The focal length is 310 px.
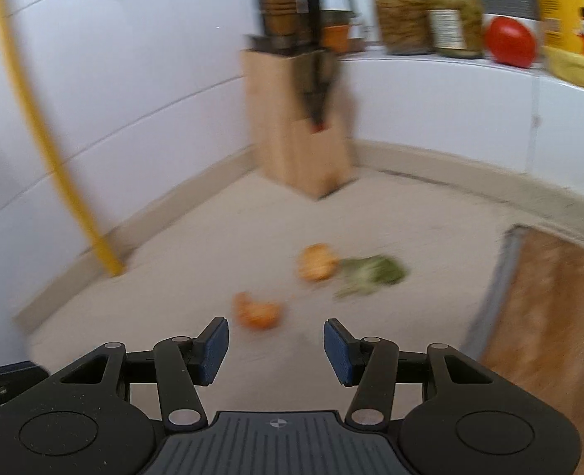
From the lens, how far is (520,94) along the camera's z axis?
9.91 inches

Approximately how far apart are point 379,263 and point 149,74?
40.4cm

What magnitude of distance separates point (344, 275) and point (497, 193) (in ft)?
0.758

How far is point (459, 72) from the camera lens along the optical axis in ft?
0.964

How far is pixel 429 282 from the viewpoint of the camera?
0.261m

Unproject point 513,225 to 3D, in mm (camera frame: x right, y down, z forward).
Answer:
(251, -17, 288)

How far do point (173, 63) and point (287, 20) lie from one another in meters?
0.218

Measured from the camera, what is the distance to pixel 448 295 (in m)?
0.244

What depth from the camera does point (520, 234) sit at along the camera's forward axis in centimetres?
26.8

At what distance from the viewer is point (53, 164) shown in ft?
1.016

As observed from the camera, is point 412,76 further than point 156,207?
No

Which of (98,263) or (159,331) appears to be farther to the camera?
(98,263)

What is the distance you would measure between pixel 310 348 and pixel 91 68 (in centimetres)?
43.8

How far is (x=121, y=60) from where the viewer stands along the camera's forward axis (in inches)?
13.39

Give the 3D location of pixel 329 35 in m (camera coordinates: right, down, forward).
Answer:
(0.062, -0.320, 0.415)

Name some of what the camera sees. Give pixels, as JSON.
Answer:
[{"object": "wooden cutting board", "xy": [557, 317]}, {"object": "tomato", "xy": [510, 41]}]

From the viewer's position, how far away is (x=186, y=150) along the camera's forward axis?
46.3cm

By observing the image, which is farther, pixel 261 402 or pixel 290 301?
pixel 290 301
